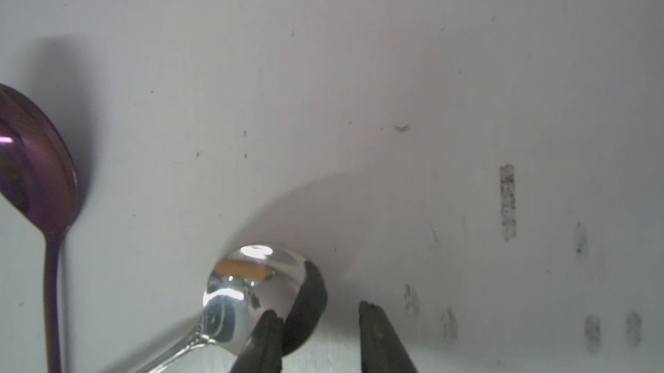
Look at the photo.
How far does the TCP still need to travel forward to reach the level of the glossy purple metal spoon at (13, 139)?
3 cm
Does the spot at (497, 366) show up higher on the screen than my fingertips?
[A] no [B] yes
A
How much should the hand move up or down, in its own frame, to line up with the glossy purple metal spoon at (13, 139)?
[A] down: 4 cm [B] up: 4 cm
B
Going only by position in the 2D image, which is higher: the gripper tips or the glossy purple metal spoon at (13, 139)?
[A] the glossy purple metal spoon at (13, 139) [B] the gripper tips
A
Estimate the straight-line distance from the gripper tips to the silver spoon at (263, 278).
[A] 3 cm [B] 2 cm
B
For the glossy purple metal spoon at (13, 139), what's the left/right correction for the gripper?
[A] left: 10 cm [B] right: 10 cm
A
